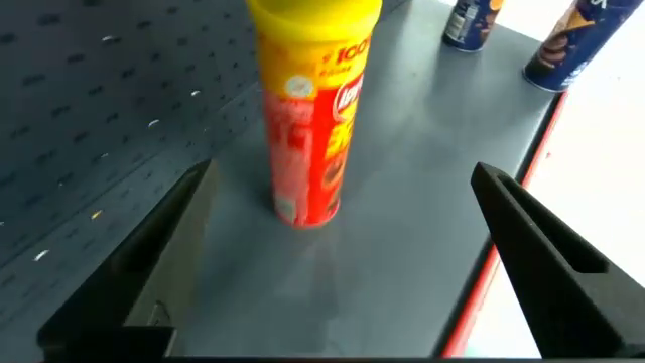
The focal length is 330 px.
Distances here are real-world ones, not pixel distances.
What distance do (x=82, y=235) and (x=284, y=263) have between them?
17.8 cm

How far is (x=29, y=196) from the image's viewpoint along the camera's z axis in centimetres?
23.6

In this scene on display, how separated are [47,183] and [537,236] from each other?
0.302 metres

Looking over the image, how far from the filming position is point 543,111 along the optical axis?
452mm

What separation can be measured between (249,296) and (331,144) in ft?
0.509

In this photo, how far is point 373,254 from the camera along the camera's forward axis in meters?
0.320

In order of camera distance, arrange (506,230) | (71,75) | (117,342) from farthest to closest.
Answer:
(71,75) → (506,230) → (117,342)

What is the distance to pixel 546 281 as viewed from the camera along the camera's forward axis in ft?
0.281

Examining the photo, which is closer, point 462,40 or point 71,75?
point 71,75

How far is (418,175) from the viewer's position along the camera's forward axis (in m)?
0.378

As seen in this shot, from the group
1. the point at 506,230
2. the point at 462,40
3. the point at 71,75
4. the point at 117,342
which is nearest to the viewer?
the point at 117,342

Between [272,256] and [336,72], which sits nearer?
[336,72]

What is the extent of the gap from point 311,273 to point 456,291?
131mm

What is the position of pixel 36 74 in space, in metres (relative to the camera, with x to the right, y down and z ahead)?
(-0.176, -0.070, 0.204)

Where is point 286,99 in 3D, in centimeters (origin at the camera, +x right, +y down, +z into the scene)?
(-2.2, -5.4, 20.4)

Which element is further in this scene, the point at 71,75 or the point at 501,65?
the point at 501,65

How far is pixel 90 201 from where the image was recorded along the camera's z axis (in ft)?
0.915

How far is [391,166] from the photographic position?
1.261ft

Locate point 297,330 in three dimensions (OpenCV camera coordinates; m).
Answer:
(-0.020, 0.119, 0.277)

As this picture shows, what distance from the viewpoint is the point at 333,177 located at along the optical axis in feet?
0.898

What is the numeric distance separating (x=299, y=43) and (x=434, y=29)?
48.6cm

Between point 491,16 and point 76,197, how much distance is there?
1.772 ft

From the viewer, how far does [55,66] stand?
0.210 m
